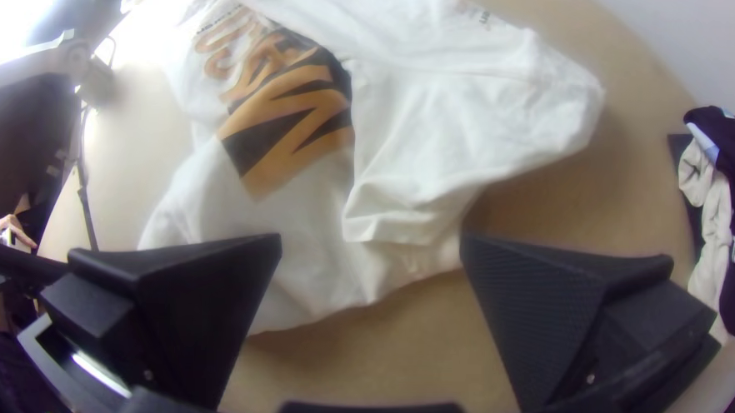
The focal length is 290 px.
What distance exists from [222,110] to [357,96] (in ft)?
0.50

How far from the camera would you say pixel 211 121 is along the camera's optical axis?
0.828 ft

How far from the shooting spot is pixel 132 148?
26.3 cm

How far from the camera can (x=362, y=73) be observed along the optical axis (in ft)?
0.65

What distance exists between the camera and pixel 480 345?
183 mm

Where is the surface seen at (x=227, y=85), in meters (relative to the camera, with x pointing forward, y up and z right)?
(0.261, 0.125, -0.152)

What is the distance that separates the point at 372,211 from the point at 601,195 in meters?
0.21

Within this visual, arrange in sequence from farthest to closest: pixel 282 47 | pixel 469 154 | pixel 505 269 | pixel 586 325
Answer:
pixel 282 47
pixel 469 154
pixel 505 269
pixel 586 325

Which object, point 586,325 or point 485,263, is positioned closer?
point 586,325

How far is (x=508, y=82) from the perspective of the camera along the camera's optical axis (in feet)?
0.53

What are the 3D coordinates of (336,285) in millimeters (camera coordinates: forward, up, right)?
(193, -55, -22)

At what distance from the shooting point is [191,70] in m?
0.28

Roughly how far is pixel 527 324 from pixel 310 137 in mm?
180

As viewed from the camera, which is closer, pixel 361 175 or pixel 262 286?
pixel 262 286

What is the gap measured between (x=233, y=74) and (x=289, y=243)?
206 millimetres

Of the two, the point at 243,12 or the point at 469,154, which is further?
the point at 243,12

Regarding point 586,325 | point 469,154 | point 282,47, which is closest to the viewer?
point 586,325

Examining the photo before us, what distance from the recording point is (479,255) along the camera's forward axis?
9.4 centimetres

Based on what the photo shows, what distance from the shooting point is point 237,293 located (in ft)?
0.26

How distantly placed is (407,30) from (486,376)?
0.936ft

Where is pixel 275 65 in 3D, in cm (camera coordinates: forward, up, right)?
(25.8, 14.3, -9.6)

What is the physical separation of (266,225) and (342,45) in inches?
6.13

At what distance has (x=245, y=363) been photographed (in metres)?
0.20
